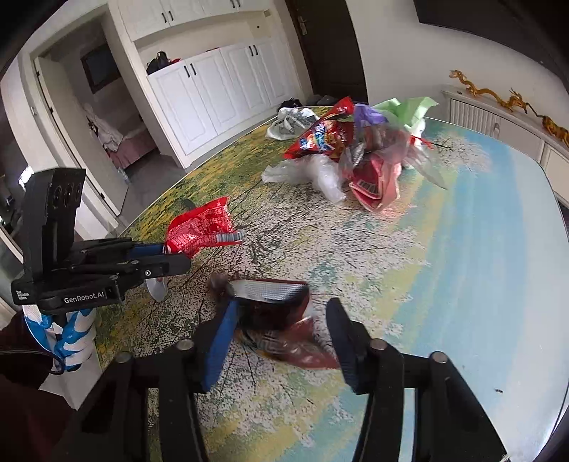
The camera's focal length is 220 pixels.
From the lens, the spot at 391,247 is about 15 cm away.
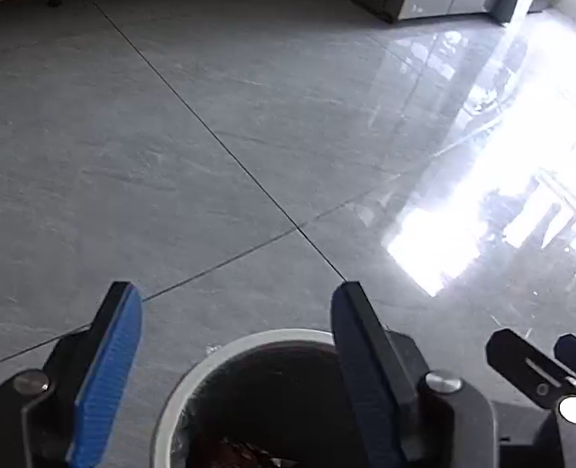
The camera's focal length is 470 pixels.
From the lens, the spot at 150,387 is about 61 cm away.
